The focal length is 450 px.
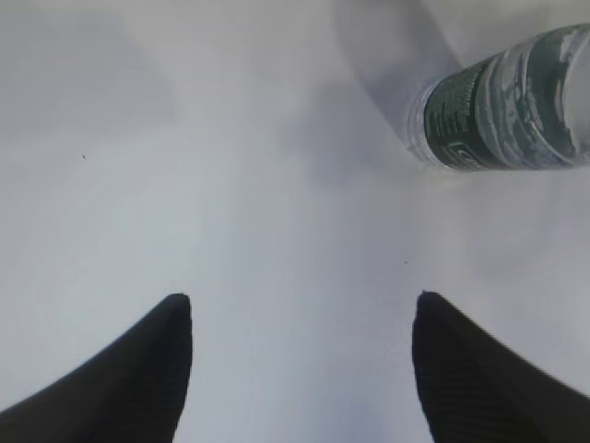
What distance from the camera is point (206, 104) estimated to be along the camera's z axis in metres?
0.262

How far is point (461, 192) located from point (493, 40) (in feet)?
0.318

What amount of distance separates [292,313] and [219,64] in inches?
6.05

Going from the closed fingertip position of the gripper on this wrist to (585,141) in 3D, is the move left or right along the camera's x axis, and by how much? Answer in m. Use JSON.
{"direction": "right", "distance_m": 0.104}

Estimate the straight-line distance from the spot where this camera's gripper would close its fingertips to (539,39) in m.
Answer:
0.151

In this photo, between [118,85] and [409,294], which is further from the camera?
[409,294]

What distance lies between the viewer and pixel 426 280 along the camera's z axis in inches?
11.41

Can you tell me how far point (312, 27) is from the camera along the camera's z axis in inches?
10.59

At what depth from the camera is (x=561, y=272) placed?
0.305 m

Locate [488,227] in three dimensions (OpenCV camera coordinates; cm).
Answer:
(12.5, 1.4, 29.4)

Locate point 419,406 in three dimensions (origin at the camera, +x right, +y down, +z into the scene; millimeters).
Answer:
(80, 129, 295)

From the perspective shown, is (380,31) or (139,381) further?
(380,31)

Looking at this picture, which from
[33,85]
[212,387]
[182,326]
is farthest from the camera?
[212,387]

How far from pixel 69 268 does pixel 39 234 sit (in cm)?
2.4

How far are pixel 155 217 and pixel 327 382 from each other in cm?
14.6

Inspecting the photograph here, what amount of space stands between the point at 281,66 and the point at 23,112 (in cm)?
14.4

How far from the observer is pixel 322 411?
284mm

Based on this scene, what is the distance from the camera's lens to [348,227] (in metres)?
0.280

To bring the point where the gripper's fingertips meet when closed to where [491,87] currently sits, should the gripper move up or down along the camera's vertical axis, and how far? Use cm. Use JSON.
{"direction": "up", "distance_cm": 8.3}

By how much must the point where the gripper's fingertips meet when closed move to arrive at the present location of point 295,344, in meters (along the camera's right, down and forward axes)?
(-0.002, 0.053, 0.159)

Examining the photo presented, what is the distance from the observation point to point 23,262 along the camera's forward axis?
253mm

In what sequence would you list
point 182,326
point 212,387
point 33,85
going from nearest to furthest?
point 182,326 → point 33,85 → point 212,387

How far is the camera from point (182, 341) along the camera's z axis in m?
0.110

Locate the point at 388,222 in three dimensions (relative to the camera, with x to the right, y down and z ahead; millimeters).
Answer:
(58, 10, 284)

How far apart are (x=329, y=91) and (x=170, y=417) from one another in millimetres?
212

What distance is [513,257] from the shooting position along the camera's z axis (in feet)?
0.979
